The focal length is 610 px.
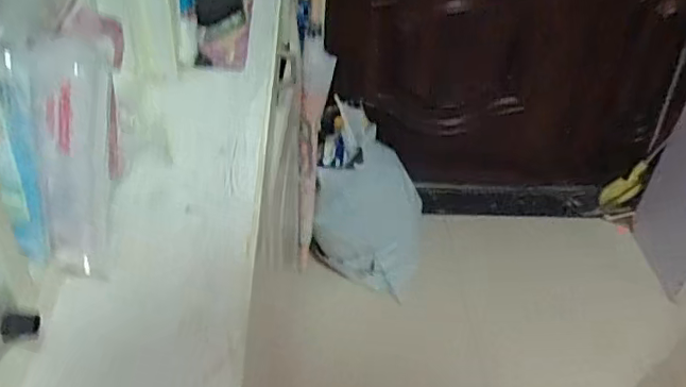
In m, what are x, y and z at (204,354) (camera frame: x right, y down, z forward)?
(-0.082, 0.096, 0.363)

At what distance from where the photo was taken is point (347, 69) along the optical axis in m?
1.519

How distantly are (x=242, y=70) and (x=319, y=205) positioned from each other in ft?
2.946

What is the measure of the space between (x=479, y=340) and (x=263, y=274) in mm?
709

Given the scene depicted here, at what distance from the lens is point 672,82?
2021 mm

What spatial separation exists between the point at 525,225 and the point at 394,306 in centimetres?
51.9

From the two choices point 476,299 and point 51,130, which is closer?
point 51,130

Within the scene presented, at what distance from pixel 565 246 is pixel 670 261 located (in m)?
0.293

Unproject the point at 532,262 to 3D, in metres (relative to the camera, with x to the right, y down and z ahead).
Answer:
(0.584, 0.211, 1.883)

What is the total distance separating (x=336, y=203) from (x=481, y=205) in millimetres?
666

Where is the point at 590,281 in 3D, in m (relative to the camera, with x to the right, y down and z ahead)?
(0.739, 0.261, 1.821)

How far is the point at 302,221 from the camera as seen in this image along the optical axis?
1.529 metres

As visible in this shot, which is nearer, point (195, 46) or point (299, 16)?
point (195, 46)

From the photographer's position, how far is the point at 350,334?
5.686ft

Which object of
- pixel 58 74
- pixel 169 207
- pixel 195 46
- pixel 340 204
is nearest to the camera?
pixel 58 74

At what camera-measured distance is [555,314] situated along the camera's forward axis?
1822 millimetres

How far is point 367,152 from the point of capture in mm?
1502

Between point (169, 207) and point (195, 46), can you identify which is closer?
point (169, 207)

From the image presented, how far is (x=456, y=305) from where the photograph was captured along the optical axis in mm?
1804

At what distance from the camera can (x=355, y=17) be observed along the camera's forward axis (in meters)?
1.277

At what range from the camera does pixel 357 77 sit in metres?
1.566

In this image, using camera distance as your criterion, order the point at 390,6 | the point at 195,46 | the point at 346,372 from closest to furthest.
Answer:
the point at 195,46 → the point at 390,6 → the point at 346,372

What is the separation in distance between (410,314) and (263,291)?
44.7 centimetres
